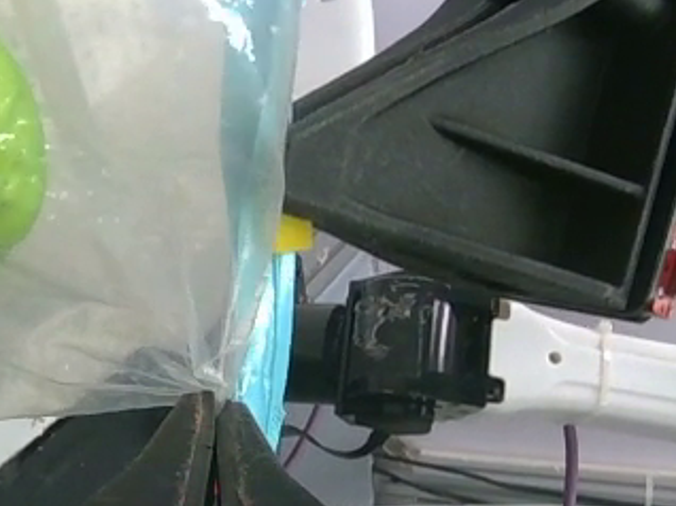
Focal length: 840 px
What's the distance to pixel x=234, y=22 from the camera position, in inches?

5.8 inches.

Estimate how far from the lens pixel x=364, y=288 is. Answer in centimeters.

48.2 centimeters.

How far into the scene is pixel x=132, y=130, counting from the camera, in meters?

0.146 meters.

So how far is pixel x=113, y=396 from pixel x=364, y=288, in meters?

0.330 meters.

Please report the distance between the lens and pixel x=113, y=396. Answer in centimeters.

15.7 centimeters.

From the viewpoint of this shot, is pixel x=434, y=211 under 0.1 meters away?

No.

